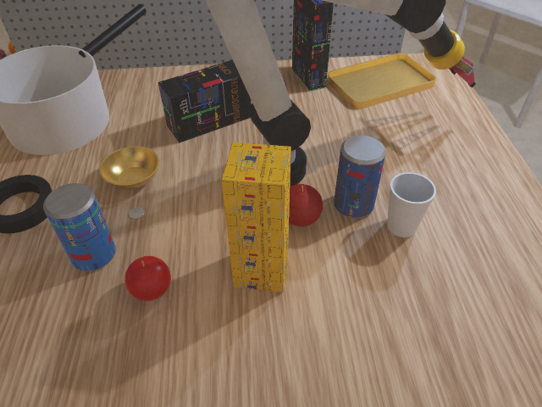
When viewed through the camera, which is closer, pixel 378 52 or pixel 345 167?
pixel 345 167

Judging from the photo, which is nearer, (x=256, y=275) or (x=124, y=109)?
(x=256, y=275)

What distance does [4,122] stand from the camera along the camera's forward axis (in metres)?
0.834

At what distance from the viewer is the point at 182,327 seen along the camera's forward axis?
0.625 meters

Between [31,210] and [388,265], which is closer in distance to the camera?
[388,265]

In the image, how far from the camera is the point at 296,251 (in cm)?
71.2

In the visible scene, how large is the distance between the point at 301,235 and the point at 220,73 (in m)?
0.355

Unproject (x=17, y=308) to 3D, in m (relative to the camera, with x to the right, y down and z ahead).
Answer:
(-0.350, 0.144, 0.647)

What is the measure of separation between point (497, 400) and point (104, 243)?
54.8 cm

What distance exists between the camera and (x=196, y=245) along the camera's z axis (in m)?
0.721

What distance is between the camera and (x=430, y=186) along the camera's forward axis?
0.691 meters

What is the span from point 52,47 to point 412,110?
73.0 cm

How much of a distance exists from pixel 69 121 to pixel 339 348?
0.608m

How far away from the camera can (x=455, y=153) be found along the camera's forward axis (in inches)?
34.12

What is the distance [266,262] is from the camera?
61.5 centimetres

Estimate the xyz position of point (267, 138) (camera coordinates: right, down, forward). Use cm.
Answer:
(-0.6, -10.1, 73.4)

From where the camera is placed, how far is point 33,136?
841mm
